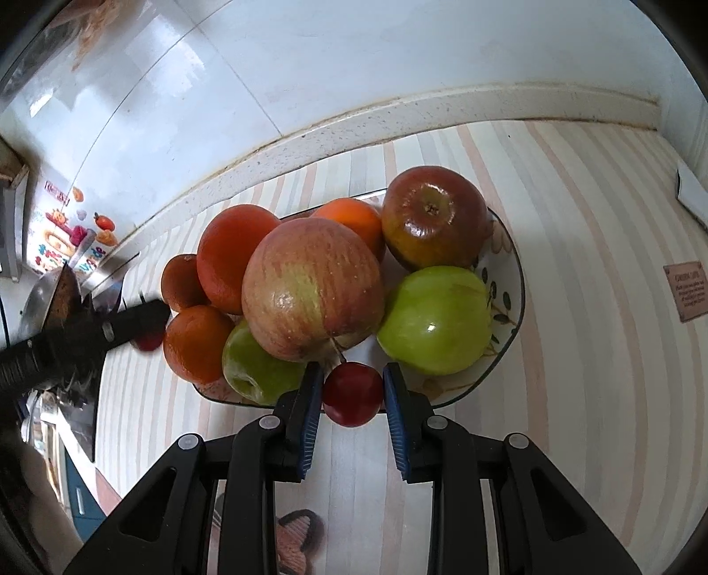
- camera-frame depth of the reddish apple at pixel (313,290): 10 centimetres.
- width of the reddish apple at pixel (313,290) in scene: 6 centimetres.
